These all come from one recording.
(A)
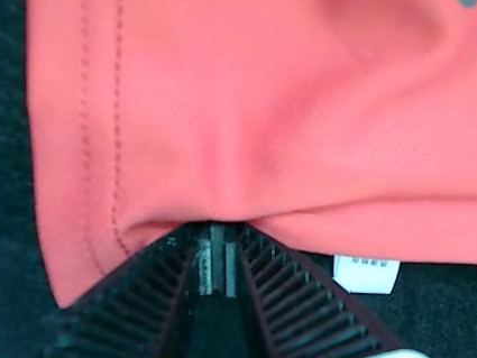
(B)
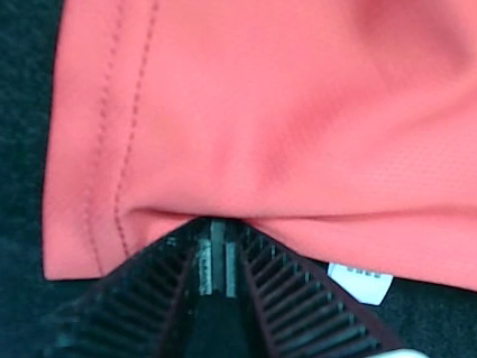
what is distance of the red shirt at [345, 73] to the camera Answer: 12.6 cm
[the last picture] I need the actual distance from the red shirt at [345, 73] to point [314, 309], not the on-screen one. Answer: 6.1 cm
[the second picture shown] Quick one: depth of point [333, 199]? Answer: 13.2 cm
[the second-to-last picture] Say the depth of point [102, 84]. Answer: 11.4 cm
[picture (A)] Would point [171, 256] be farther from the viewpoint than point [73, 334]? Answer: yep
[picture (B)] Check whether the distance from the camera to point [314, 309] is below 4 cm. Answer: nope
